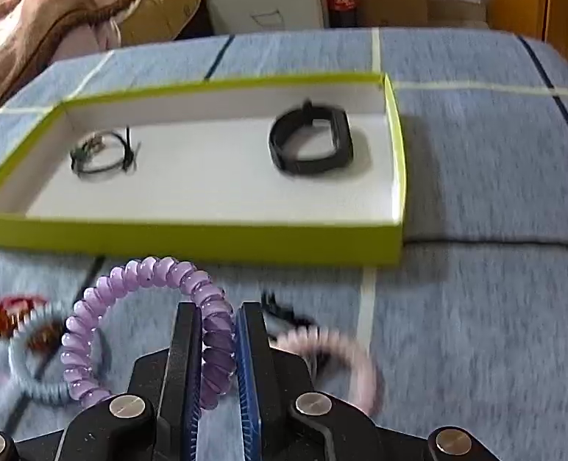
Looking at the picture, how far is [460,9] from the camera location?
1.59 metres

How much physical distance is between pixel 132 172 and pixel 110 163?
0.090 ft

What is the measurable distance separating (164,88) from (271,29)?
1191mm

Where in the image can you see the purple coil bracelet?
(136, 291)

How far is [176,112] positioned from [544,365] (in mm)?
307

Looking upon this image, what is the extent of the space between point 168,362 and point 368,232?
136 mm

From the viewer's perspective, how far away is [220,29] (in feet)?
4.64

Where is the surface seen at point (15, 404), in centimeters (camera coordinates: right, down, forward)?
(-13.0, 9.1, 18.6)

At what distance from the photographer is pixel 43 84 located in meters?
0.46

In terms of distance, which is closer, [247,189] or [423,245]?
[423,245]

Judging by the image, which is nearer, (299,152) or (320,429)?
(320,429)

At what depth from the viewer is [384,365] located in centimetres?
19.0

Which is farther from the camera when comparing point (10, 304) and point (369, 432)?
point (10, 304)

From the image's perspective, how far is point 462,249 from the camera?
0.23 meters

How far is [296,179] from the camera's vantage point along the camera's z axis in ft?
0.92

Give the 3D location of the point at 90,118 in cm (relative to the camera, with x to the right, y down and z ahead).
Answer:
(-16.6, -9.7, 35.8)

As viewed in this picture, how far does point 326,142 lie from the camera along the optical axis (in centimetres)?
30.5

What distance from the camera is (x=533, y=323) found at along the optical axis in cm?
19.1
